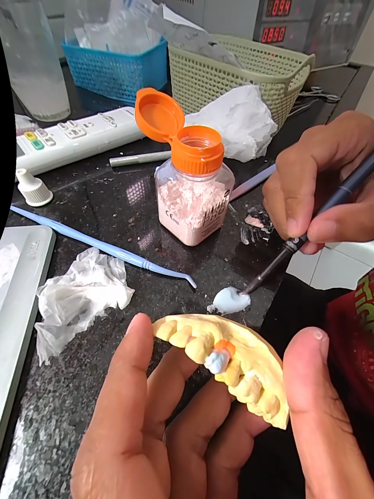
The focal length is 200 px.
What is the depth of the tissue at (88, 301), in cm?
11.7
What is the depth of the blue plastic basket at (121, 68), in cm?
32.7
